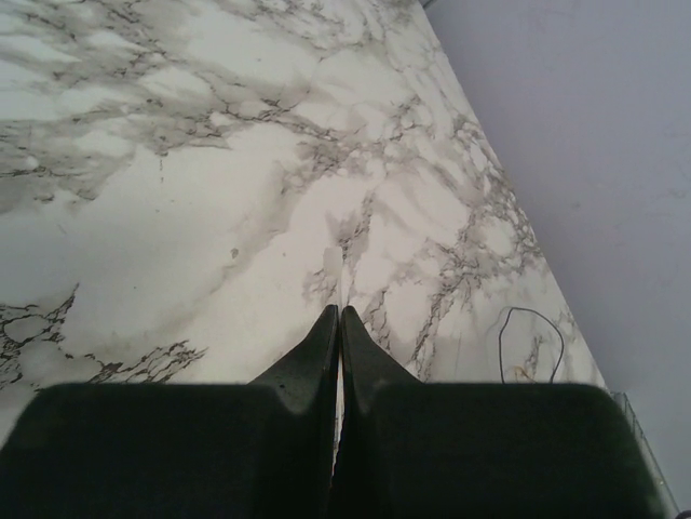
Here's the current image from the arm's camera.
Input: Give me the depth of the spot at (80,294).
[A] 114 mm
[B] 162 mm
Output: [B] 162 mm
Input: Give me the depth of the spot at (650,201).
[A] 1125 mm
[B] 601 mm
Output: [B] 601 mm
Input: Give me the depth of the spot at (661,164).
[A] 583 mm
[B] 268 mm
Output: [A] 583 mm
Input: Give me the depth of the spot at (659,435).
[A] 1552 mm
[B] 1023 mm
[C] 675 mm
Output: [C] 675 mm
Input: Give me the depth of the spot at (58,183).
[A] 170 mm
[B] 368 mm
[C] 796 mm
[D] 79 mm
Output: [A] 170 mm
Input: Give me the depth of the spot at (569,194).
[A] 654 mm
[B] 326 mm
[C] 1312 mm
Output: [A] 654 mm
